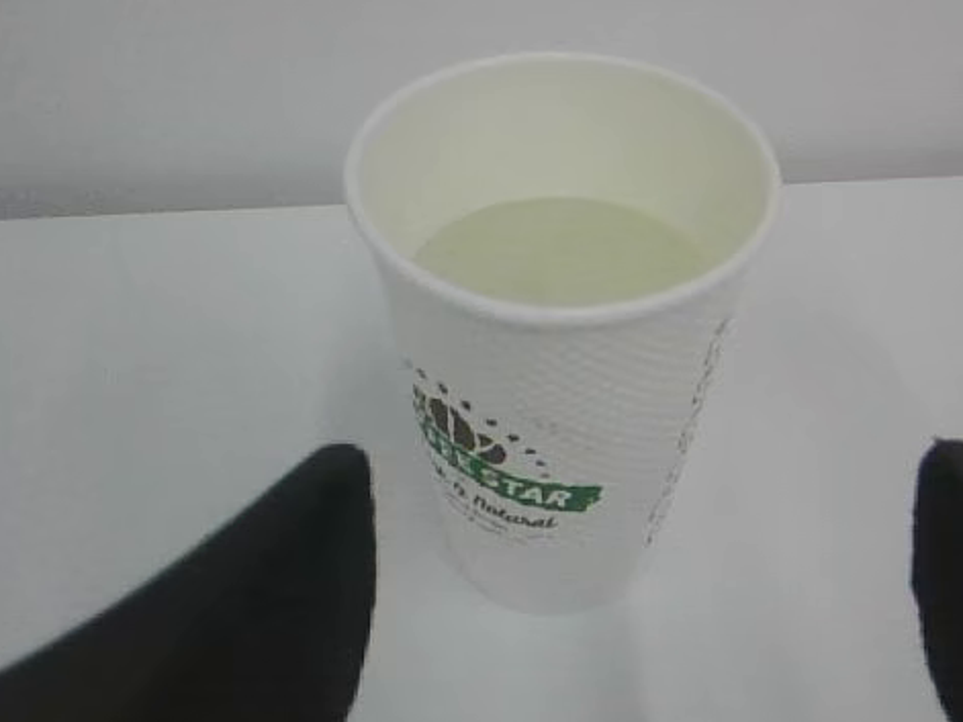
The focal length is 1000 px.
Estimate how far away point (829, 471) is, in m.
0.285
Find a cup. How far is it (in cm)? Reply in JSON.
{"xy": [565, 318], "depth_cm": 16.5}
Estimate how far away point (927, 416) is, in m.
0.304
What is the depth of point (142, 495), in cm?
26.7
